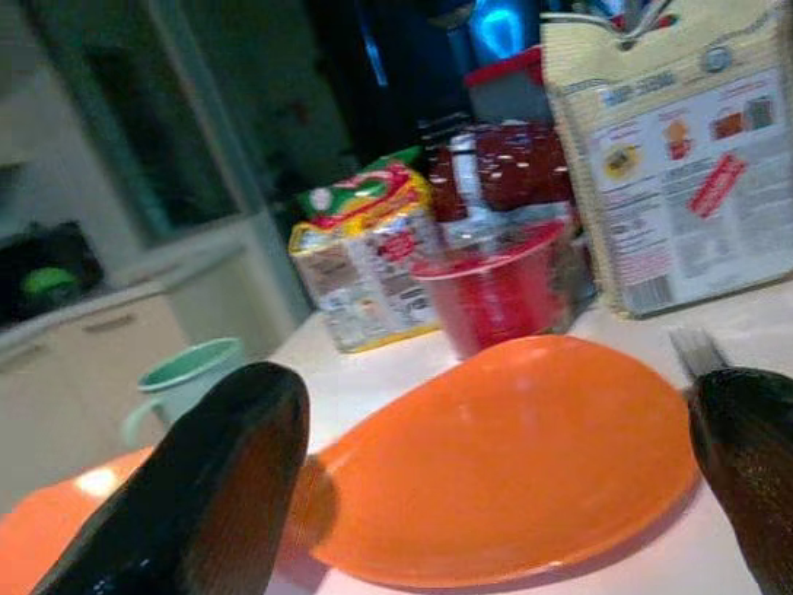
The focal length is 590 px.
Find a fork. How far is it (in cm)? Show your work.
Pixel: (698, 352)
Edges: (678, 360), (714, 341)
Size in the image = sqrt((714 - 678)^2 + (360 - 341)^2) = 41 px
Real size ≈ 2.6 cm
Depth = focal length * real size / size in the image = 590 * 2.6 / 41 = 37.4 cm
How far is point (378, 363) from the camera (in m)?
0.543
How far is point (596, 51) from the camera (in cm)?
40.5
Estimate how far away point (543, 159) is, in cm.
48.1
